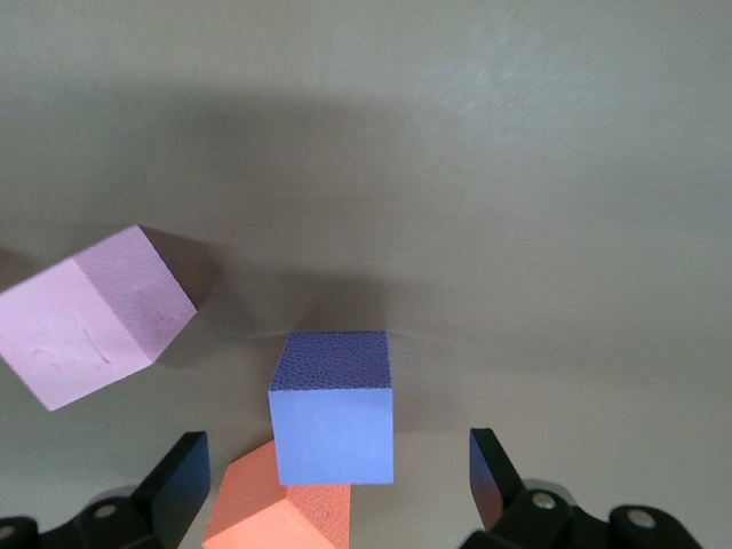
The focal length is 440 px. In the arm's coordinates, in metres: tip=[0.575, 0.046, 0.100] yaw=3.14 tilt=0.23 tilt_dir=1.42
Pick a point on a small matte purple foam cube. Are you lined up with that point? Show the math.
Small matte purple foam cube: pixel (332, 403)
Spot straight below the gripper: (354, 317)
Offset right in the image ≈ -0.009 m
Offset up in the image ≈ -0.019 m
Image right, in the arm's axes = (cos(yaw), sin(yaw)) = (cos(3.14), sin(3.14)) = (-1.000, 0.002)
Image up, in the arm's axes = (-sin(yaw), cos(yaw)) = (-0.002, -1.000)
Move = offset right × image right + offset up × image up = -0.009 × (-1.000, 0.002) + (-0.019) × (-0.002, -1.000) = (0.009, 0.019) m
New position = tip + move = (0.575, 0.046) + (0.009, 0.019) = (0.584, 0.065) m
Distance to move = √(0.009² + 0.019²) = 0.021 m
Lined up (within 0.02 m)? 0.021 ≥ 0.02, so no
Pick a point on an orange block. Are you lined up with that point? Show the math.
Orange block: pixel (257, 514)
Spot straight below the gripper: (354, 317)
Offset right in the image ≈ -0.052 m
Offset up in the image ≈ -0.091 m
Image right, in the arm's axes = (cos(yaw), sin(yaw)) = (cos(3.14), sin(3.14)) = (-1.000, 0.002)
Image up, in the arm's axes = (-sin(yaw), cos(yaw)) = (-0.002, -1.000)
Move = offset right × image right + offset up × image up = -0.052 × (-1.000, 0.002) + (-0.091) × (-0.002, -1.000) = (0.052, 0.091) m
New position = tip + move = (0.575, 0.046) + (0.052, 0.091) = (0.627, 0.137) m
Distance to move = √(0.052² + 0.091²) = 0.105 m
Lined up (within 0.02 m)? 0.105 ≥ 0.02, so no
